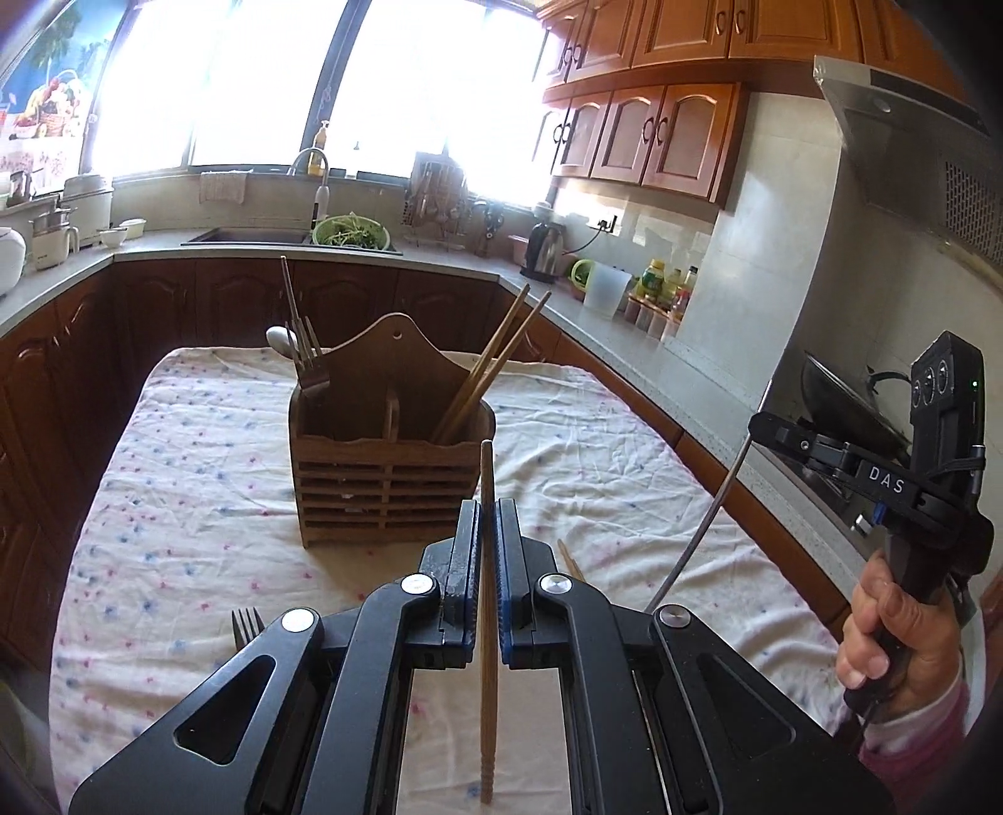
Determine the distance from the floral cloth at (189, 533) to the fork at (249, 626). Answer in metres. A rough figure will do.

0.11

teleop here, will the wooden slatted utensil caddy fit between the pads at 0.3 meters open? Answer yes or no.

Yes

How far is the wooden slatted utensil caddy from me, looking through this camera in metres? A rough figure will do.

0.28

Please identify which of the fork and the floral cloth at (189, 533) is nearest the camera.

fork

